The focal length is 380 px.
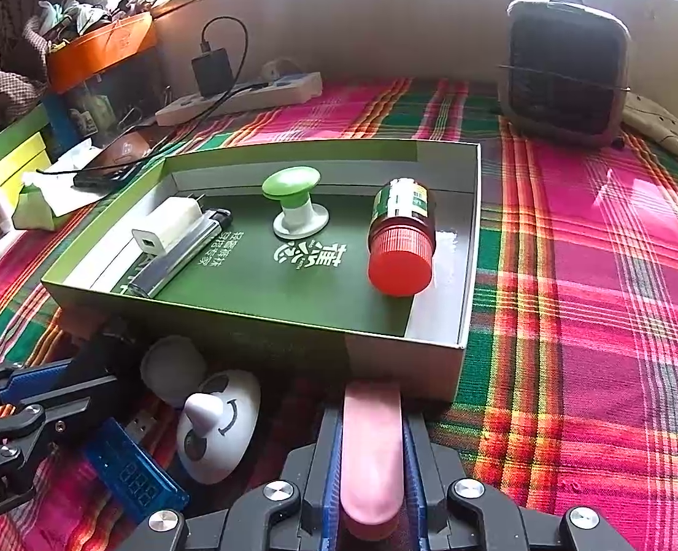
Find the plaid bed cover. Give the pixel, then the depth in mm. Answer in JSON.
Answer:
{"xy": [647, 310], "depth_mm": 142}

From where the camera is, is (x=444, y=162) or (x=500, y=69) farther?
(x=500, y=69)

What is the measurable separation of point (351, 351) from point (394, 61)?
497mm

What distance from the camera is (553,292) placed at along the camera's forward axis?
0.528 ft

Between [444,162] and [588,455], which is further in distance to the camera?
[444,162]

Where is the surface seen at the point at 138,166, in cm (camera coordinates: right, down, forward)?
(-22.9, -13.0, 37.7)

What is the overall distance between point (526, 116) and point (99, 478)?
1.303 feet

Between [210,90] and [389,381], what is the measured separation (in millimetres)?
522

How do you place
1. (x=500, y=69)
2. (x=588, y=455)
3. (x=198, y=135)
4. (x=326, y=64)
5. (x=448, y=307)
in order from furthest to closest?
(x=326, y=64) > (x=198, y=135) > (x=500, y=69) > (x=448, y=307) > (x=588, y=455)

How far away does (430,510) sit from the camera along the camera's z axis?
0.06 meters

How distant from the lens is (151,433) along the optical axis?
5.49 inches

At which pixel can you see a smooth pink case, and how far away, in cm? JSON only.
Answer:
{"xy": [370, 451], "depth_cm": 9.6}

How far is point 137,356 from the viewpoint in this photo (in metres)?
0.15

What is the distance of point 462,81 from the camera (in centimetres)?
45.0

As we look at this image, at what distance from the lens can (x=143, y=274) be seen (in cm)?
20.4

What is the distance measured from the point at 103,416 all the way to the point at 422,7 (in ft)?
1.81

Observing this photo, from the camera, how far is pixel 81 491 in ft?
0.39

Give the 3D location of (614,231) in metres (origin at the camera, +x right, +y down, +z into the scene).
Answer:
(0.169, -0.033, 0.188)

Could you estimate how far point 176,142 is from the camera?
428 mm
